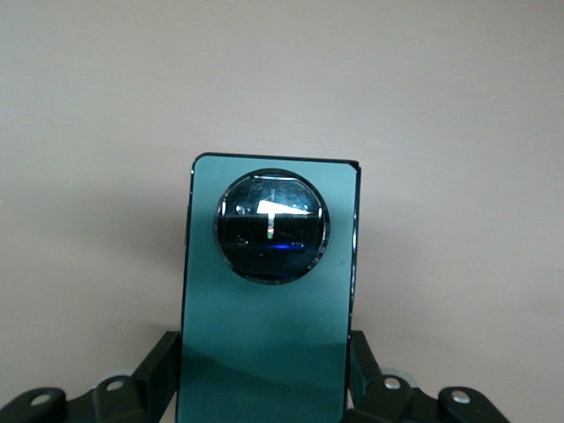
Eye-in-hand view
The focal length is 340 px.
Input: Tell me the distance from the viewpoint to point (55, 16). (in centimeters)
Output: 18.3 centimeters
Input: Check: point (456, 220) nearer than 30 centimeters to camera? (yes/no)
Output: yes
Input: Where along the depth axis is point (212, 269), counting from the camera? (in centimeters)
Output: 13.7 centimeters
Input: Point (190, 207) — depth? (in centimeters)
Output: 13.9 centimeters
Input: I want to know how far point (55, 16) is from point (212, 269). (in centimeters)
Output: 16.7 centimeters
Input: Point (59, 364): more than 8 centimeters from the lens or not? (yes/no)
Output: yes
